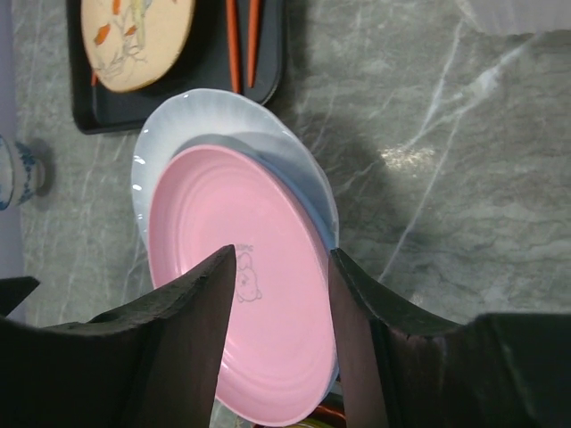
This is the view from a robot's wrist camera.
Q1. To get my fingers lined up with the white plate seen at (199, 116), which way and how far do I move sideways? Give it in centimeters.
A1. I'd say 6.3cm to the left.

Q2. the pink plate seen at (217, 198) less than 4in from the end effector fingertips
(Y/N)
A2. N

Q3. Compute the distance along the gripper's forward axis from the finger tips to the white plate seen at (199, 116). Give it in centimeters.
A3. About 13.4cm, forward only.

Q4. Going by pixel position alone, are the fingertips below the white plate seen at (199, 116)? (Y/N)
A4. Y.

